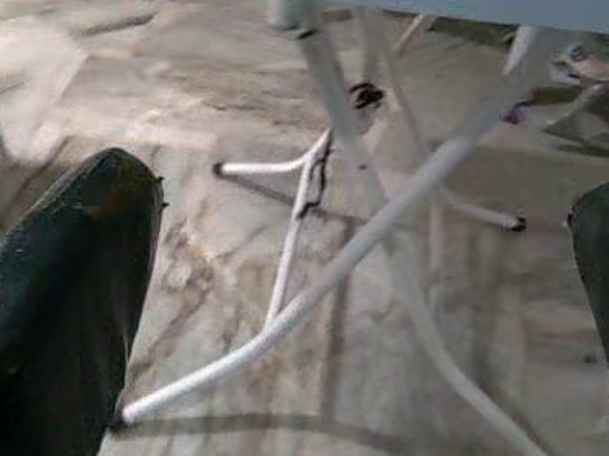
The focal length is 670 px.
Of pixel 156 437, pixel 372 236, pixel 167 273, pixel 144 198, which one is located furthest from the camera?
pixel 167 273

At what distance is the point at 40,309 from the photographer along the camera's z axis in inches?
2.52

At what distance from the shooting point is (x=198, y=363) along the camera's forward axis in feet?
3.268

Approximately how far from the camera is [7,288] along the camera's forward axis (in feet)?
0.213

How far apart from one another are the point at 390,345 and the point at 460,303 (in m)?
0.155

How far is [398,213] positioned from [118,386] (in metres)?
0.611

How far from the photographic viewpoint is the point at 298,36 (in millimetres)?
621

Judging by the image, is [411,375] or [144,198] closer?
[144,198]

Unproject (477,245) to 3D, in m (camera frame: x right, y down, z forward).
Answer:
(0.312, 0.032, 1.204)

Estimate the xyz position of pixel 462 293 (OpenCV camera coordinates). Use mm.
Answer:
(264, 109, 1121)

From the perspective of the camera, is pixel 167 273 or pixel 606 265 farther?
pixel 167 273

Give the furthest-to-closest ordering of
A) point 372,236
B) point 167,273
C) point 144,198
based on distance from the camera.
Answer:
point 167,273, point 372,236, point 144,198

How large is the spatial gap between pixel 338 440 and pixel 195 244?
1.394ft

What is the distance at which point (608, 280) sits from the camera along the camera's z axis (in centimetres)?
9.3

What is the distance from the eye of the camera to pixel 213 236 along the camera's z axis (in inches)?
46.59

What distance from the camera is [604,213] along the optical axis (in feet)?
0.314

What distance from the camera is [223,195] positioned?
49.56 inches

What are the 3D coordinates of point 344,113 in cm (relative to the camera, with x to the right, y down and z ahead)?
(4.0, -11.6, 66.8)

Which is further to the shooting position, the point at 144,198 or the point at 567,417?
the point at 567,417

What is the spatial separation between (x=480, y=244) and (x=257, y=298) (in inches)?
16.51

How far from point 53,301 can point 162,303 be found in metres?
1.028

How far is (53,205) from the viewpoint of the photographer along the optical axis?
7.9 cm

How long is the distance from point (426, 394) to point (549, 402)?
180 millimetres
